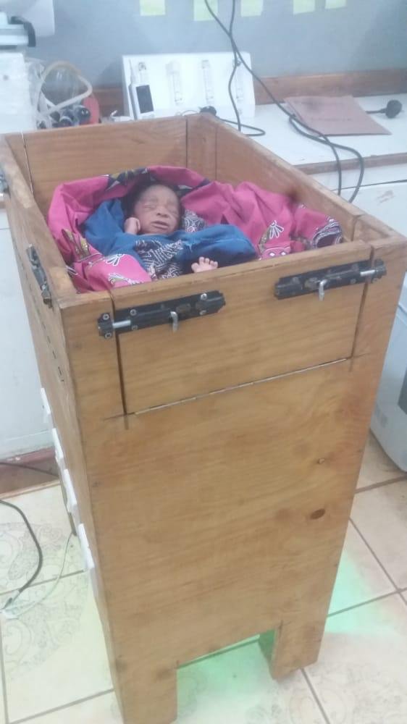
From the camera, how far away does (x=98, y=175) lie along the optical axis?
1.00m

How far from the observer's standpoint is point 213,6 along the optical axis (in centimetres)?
144

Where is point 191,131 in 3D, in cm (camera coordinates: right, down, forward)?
(-2, -40, 102)

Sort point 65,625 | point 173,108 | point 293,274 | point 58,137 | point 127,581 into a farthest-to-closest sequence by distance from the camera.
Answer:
1. point 173,108
2. point 65,625
3. point 58,137
4. point 127,581
5. point 293,274

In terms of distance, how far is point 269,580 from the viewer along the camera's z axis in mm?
870

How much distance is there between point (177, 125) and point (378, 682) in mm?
1053

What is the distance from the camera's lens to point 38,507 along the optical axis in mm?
1396

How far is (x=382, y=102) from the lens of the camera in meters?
1.66

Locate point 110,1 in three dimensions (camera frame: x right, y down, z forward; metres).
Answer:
(-0.21, -0.83, 1.35)

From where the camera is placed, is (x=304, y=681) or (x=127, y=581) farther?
(x=304, y=681)

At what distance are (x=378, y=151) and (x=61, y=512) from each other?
111 cm

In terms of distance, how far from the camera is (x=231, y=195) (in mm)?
906

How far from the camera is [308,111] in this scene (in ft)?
4.98

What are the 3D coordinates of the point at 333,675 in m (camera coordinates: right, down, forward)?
(0.24, 0.58, 1.08)

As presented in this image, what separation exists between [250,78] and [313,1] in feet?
0.91

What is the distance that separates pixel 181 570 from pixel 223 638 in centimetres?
21

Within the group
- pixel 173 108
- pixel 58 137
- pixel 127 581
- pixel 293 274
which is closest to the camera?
pixel 293 274

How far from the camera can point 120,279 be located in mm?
663

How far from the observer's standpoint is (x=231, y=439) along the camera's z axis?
68 centimetres

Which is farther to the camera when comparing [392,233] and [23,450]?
[23,450]

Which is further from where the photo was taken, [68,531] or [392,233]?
[68,531]

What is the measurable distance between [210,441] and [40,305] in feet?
0.91

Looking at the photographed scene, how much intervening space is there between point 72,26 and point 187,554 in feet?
3.98
